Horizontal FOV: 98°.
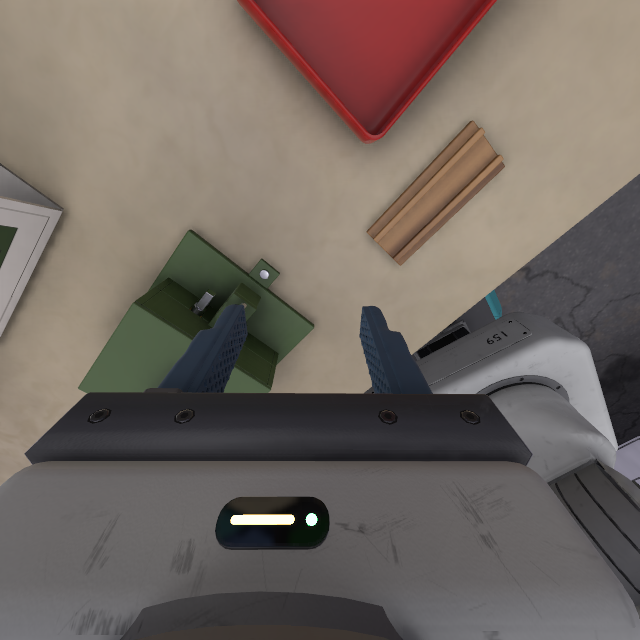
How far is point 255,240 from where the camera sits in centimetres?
27.5

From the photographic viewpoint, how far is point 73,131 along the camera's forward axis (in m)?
0.232

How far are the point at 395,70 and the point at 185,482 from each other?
287mm

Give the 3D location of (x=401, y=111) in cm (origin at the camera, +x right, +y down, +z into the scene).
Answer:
(5.9, -15.0, 20.0)

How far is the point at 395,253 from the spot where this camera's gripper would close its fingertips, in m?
0.157

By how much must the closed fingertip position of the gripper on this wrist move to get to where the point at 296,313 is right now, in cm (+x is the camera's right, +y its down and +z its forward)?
(-1.6, -0.7, 14.2)

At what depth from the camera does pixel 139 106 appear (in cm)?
22.5

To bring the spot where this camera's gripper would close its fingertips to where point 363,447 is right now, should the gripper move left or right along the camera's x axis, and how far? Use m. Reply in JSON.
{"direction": "right", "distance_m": 0.019}

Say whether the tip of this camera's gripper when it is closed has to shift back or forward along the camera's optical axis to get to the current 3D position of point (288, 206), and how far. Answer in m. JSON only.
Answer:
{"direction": "forward", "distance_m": 0.098}

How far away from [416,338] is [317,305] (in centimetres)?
12.5

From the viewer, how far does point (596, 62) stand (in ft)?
0.709

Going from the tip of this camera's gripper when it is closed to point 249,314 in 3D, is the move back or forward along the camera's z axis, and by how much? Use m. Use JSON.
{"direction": "forward", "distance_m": 0.105}

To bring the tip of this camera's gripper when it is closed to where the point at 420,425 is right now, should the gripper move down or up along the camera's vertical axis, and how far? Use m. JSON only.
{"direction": "down", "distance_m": 0.025}

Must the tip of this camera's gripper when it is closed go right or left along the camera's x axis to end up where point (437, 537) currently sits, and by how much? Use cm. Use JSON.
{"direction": "right", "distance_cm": 2.9}

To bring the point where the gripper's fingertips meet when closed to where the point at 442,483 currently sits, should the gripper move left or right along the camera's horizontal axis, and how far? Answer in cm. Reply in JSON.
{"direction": "right", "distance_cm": 3.3}

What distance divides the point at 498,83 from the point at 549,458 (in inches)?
15.17

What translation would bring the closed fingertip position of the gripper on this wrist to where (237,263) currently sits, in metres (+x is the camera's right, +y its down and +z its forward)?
(-0.075, -0.058, 0.122)

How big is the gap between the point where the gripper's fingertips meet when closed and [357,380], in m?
0.219

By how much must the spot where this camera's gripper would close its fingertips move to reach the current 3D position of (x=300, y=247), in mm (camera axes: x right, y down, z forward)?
(-10, -73, 116)

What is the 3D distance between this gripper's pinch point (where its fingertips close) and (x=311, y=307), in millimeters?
147
